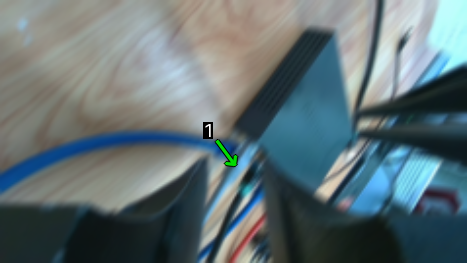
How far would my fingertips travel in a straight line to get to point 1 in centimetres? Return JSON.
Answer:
{"result_cm": 2.0}
